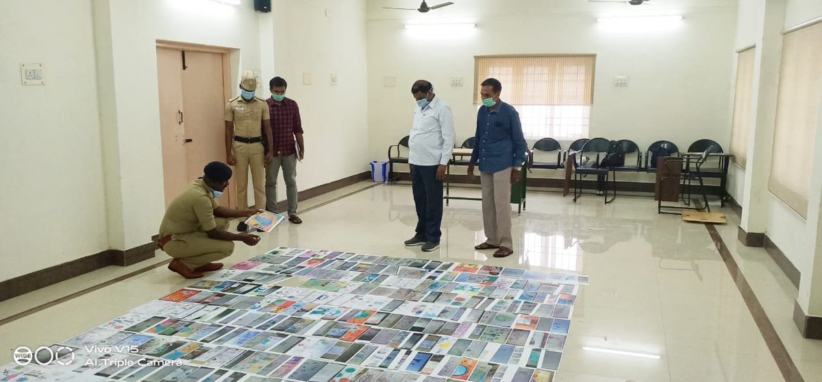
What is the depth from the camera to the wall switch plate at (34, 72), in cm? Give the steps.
Edge pixels: (20, 74), (44, 74)
Physical size parallel to the image plane ≈ 17.7 cm
Apparent size = 44 - 20 = 24 px
Focal length ≈ 600 px
Distance from the camera = focal length * physical size / apparent size = 600 * 17.7 / 24 = 442.5 cm
